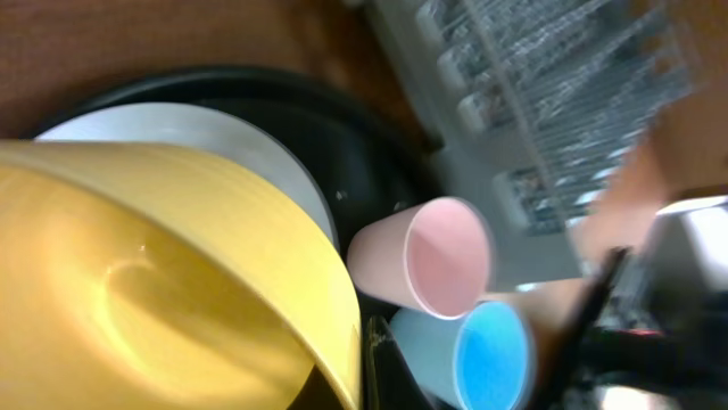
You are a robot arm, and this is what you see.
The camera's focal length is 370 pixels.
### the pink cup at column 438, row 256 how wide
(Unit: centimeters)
Approx. 9.9 cm.

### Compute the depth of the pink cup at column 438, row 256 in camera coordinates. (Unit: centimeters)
Approx. 27.2 cm.

